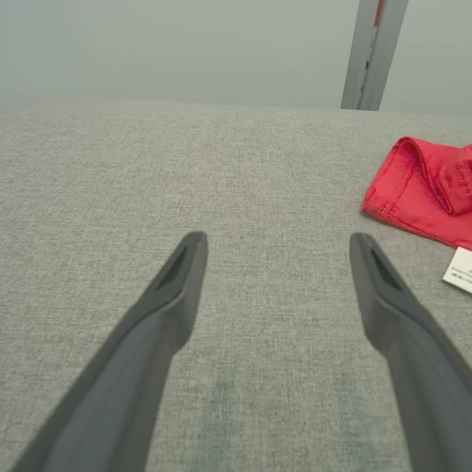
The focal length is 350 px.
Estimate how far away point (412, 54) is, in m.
0.602
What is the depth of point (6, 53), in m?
0.560
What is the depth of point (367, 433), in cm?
13.2
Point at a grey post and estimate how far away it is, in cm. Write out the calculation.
Pixel: (377, 40)
Edge pixels: (353, 37), (397, 45)
Span in the image = sqrt((397 - 353)**2 + (45 - 37)**2) = 45 px
Physical span ~ 7.6 cm
Distance from the camera = focal length * physical span / span in the image = 350 * 7.6 / 45 = 59.1 cm
